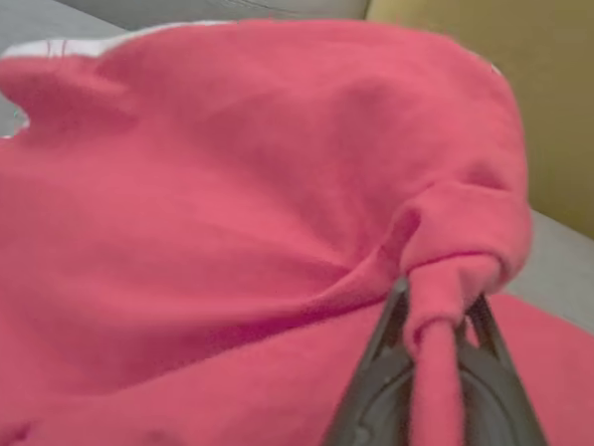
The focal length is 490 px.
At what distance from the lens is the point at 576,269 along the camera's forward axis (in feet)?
0.993

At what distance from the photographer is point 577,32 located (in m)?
0.292

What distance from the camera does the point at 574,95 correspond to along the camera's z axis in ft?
1.050

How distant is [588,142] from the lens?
0.343 meters

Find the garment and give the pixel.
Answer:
(170,246)

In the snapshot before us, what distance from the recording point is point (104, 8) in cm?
42.7

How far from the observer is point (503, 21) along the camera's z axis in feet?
1.010

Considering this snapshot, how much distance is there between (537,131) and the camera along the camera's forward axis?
0.351 m

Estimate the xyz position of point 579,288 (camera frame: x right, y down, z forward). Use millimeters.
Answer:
(183, 43, 289)

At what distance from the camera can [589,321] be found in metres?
0.268
